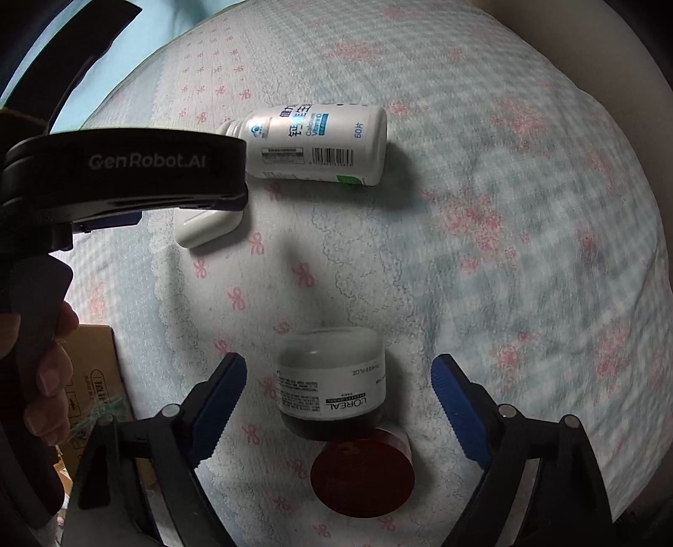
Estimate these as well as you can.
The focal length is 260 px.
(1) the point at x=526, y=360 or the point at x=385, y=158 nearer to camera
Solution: The point at x=526, y=360
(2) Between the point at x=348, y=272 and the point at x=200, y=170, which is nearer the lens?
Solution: The point at x=200, y=170
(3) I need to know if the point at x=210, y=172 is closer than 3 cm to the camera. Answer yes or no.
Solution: No
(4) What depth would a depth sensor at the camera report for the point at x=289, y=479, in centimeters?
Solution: Around 13.8 cm
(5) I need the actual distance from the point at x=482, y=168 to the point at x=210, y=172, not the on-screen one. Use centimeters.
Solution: Around 15.5 cm
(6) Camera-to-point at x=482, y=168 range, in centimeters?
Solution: Around 13.5 cm
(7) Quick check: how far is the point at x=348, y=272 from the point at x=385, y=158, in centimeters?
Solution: Around 7.7 cm
